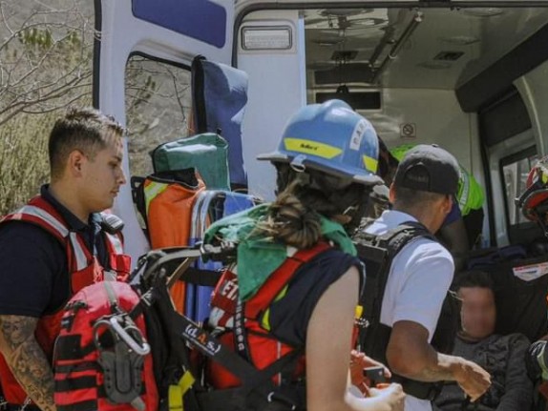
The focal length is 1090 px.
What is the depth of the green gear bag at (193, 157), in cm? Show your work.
Edges: (151, 161), (228, 161)
Actual span ≈ 28.3 cm
Span in the image = 228 - 151 = 77 px
Distance = focal length · actual span / span in the image = 1090 · 28.3 / 77 = 400.6 cm
